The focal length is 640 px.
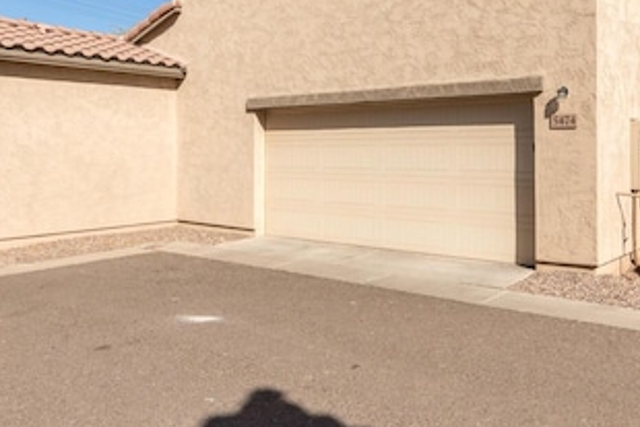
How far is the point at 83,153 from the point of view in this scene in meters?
13.2

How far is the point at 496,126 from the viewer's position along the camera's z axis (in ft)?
32.5

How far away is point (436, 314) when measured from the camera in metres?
7.46

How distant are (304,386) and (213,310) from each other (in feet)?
8.89

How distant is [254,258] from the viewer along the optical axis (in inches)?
440

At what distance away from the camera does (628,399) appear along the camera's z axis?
4958 millimetres

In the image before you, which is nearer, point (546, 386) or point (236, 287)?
point (546, 386)

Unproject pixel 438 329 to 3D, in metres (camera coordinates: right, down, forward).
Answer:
(1.26, 1.19, 6.89)

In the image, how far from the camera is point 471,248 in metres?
10.4

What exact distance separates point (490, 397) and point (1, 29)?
11.7 metres

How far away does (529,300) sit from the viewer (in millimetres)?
8003

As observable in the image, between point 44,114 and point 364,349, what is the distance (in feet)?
29.9

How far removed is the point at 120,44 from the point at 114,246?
15.8ft

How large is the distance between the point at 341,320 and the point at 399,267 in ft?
10.2

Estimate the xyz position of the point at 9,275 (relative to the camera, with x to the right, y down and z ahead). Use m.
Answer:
(-4.69, 0.90, 10.06)

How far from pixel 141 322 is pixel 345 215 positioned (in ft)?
18.2

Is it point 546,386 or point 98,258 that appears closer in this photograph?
point 546,386

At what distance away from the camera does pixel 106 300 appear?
842cm

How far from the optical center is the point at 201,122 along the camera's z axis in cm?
1434

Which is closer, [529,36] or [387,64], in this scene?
[529,36]

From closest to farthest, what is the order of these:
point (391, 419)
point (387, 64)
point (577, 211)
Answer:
point (391, 419) → point (577, 211) → point (387, 64)

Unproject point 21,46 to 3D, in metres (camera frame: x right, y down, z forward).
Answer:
(-5.44, -3.08, 11.71)

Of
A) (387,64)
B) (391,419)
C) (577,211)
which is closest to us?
(391,419)
